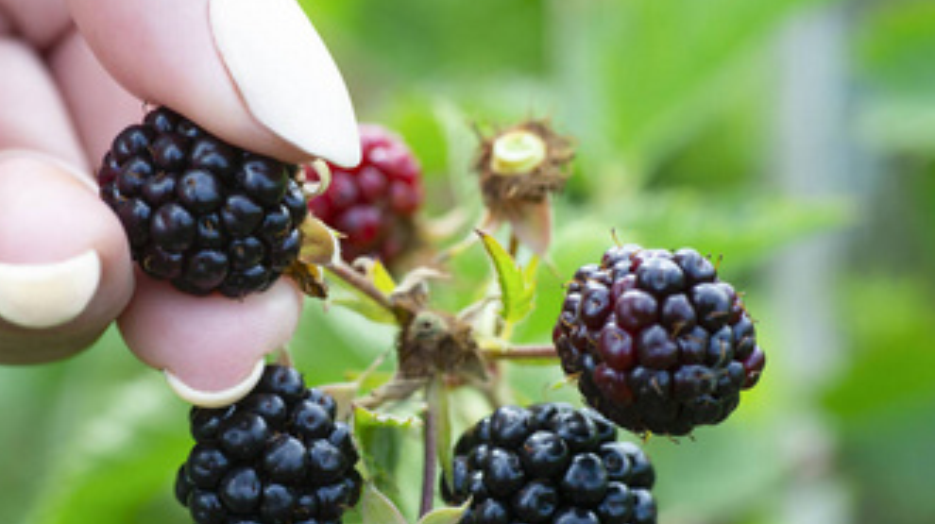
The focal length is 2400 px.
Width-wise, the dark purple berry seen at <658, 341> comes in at 2 centimeters.
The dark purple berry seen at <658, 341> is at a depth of 21 centimeters.
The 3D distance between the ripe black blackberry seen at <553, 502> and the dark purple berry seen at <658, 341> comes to 2 centimeters.
